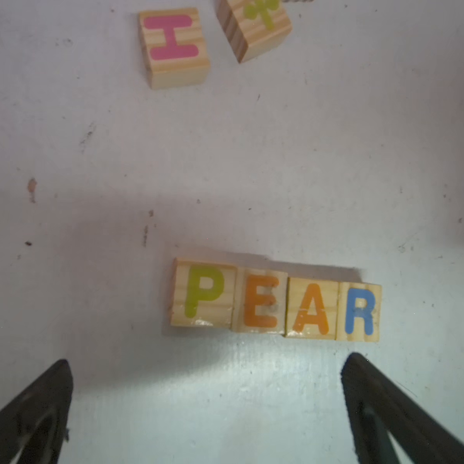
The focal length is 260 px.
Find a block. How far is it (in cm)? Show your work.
Position in the image: (173, 42)
Opposite edges: (142, 52), (205, 42)
Apparent span = √((205 − 142)² + (52 − 42)²) = 64 px
Physical span ≈ 3.1 cm
Depth = focal length × physical span / apparent span = 260 × 3.1 / 64 = 12.6 cm
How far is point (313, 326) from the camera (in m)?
0.136
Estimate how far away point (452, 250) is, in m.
0.178
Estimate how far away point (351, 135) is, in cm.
16.3
